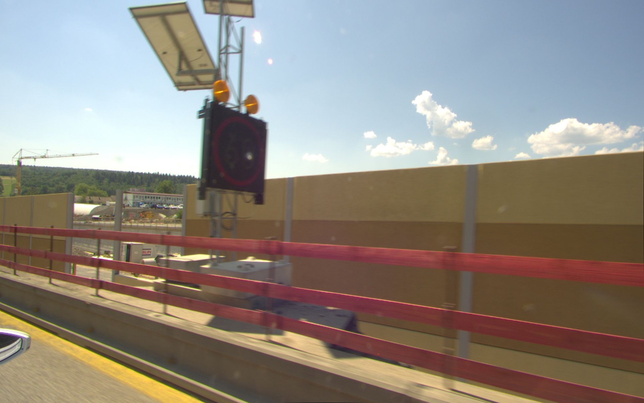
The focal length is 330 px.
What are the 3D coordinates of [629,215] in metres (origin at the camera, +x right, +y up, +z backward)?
(5.47, -0.14, -5.86)

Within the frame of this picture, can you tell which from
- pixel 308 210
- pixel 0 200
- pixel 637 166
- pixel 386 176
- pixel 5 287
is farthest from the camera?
pixel 0 200

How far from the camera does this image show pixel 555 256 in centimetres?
637

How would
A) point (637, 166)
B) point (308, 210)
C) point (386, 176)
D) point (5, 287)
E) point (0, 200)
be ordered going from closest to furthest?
1. point (5, 287)
2. point (637, 166)
3. point (386, 176)
4. point (308, 210)
5. point (0, 200)

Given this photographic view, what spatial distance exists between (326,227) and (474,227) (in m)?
3.75

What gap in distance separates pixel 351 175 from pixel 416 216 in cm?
204

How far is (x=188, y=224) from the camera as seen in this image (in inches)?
486

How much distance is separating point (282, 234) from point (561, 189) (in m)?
6.96

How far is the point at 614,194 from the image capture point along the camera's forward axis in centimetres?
596

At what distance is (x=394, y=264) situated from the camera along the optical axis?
8066 mm

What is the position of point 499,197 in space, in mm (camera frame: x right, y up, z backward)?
(3728, 195, -6948)

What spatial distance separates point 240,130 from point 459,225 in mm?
5026

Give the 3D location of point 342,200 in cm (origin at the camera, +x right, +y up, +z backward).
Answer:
(56, 19, -893)

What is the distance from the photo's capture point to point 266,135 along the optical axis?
636cm

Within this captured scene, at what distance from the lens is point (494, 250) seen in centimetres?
692

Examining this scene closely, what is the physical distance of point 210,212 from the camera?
6.21 m

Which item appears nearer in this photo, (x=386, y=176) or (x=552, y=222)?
(x=552, y=222)

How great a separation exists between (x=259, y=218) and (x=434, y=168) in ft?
18.2

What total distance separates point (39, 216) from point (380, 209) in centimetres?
2195

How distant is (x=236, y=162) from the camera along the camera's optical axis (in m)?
5.69

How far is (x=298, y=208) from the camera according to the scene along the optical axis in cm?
970

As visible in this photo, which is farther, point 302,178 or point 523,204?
point 302,178

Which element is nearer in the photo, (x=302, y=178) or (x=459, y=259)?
(x=459, y=259)
